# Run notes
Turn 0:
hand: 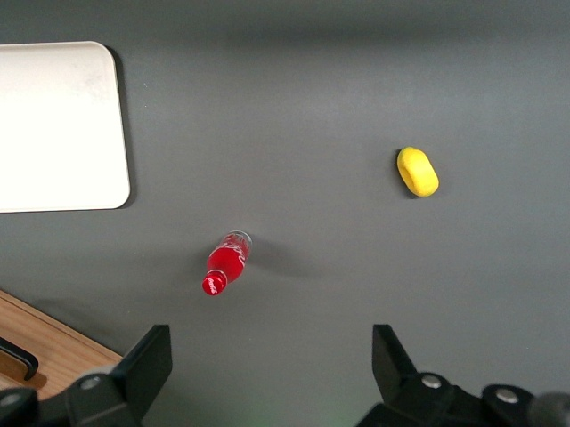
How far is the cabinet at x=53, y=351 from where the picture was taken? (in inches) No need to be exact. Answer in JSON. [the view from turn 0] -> {"result_in": 23}
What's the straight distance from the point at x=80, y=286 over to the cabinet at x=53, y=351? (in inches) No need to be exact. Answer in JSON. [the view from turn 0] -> {"result_in": 4}
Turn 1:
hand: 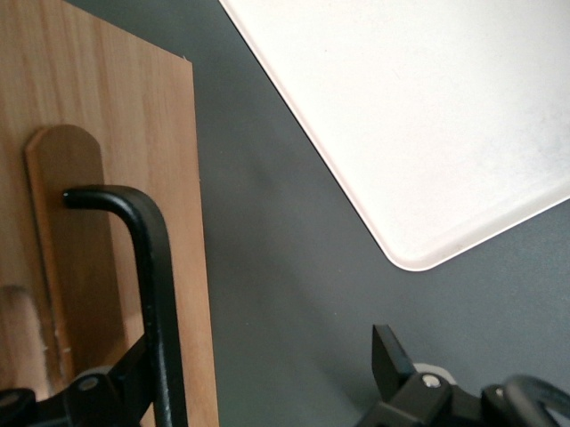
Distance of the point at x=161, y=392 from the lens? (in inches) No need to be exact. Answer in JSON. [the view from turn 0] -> {"result_in": 26}
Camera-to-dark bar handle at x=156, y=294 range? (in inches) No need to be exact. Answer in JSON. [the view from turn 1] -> {"result_in": 4}
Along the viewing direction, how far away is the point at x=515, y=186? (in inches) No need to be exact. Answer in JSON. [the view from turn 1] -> {"result_in": 13}
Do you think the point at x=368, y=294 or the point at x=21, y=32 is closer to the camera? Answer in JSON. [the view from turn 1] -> {"result": "point at x=21, y=32"}
